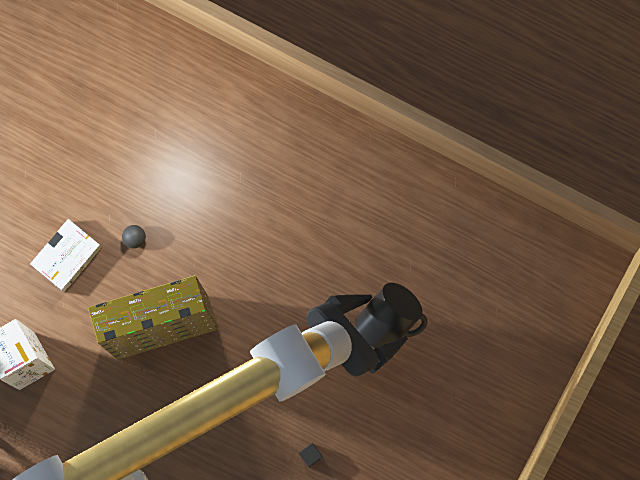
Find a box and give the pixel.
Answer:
[66,255]

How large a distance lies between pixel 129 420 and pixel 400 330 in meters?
0.534

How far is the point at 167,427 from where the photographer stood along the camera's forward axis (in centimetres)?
358.0

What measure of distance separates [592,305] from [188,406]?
0.855 meters

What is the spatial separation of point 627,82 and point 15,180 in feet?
4.505

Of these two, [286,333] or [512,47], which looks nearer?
[286,333]

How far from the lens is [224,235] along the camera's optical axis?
4.176 meters

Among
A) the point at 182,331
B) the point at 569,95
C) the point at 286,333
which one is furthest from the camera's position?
the point at 569,95

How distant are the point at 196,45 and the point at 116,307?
56.8 centimetres

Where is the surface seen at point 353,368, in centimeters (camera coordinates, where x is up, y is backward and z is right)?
(-19.6, -377.3, 5.1)

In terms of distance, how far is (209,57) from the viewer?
4.219 metres

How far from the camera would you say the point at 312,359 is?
3.660 meters

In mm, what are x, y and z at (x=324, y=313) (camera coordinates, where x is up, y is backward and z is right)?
(-112, -3788, 7)

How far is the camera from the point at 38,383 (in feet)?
13.613

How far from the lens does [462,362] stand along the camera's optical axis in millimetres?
4135

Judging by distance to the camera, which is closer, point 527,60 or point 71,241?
point 71,241

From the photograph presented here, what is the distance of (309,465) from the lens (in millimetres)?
4089

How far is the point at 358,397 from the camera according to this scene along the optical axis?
413.1 centimetres
